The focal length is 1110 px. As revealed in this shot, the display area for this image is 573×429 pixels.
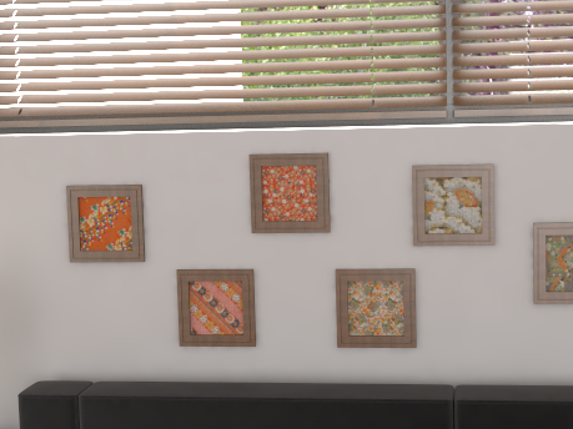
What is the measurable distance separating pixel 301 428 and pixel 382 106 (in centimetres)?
90

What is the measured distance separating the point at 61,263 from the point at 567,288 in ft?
4.25

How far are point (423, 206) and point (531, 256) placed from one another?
290 millimetres

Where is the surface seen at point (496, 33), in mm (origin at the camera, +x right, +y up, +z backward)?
(560, 485, -2935)

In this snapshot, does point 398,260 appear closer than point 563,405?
No

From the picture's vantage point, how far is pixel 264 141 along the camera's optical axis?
2.79 metres

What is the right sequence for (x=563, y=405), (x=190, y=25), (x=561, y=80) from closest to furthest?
(x=563, y=405) < (x=561, y=80) < (x=190, y=25)

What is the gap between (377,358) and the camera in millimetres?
2797

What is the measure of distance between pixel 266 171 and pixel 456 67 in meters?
0.63

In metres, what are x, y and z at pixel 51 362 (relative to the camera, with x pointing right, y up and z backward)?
(-0.62, -0.39, -2.95)

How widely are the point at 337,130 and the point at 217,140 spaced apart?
31 centimetres

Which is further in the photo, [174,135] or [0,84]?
[0,84]

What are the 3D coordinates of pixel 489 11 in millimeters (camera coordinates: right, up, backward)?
(540, 538, -2916)

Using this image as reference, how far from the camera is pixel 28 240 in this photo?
2.92 metres

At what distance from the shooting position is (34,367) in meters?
2.96

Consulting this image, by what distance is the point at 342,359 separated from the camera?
281cm

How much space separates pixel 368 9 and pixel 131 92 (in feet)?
2.32

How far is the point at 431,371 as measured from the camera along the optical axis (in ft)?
9.11

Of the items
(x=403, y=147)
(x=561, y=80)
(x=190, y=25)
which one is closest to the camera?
(x=403, y=147)

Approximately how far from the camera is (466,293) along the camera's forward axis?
2742 millimetres

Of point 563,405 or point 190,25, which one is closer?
point 563,405

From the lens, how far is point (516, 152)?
2.68 metres

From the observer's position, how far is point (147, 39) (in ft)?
10.4
